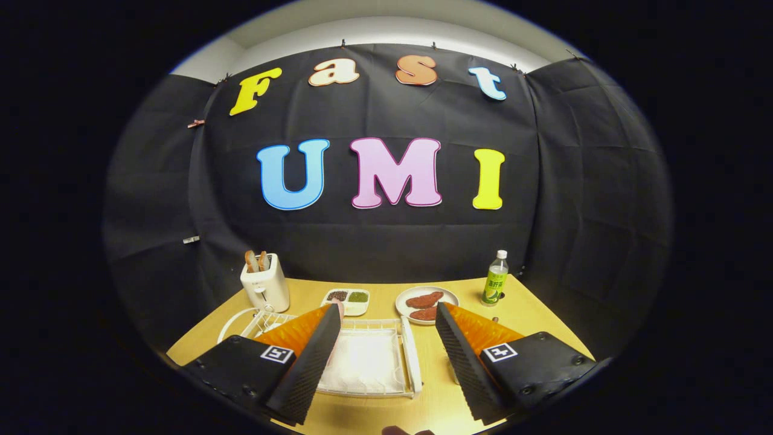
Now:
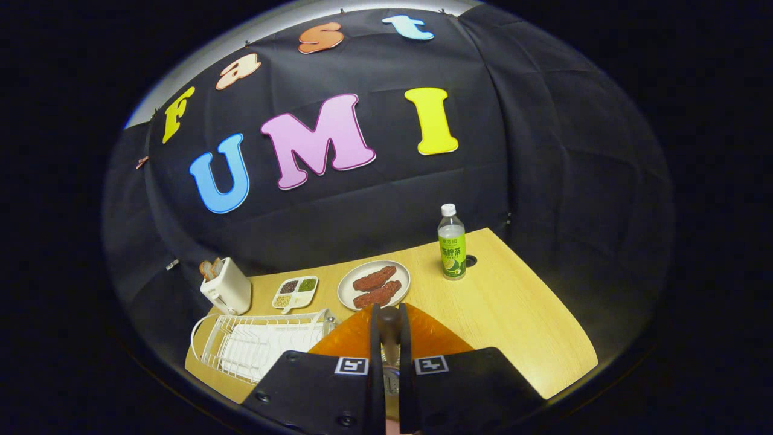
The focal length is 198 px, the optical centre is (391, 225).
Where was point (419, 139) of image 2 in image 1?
[475, 194]
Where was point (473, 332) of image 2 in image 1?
hidden
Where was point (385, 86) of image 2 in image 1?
[461, 140]
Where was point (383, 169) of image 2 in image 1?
[442, 212]
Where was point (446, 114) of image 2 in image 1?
[500, 176]
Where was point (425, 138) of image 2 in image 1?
[480, 194]
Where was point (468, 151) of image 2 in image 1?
[507, 210]
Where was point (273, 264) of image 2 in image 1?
[316, 272]
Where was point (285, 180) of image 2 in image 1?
[361, 199]
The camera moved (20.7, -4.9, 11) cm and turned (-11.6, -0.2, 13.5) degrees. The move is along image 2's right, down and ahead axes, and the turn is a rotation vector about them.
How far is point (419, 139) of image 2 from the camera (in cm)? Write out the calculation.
Same point in image 1: (475, 194)
Lens distortion: too large to triangulate
Depth by eye ≈ 61.7 cm
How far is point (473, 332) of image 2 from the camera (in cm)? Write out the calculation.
Same point in image 1: hidden, so can't triangulate
Depth by eye ≈ 30.3 cm
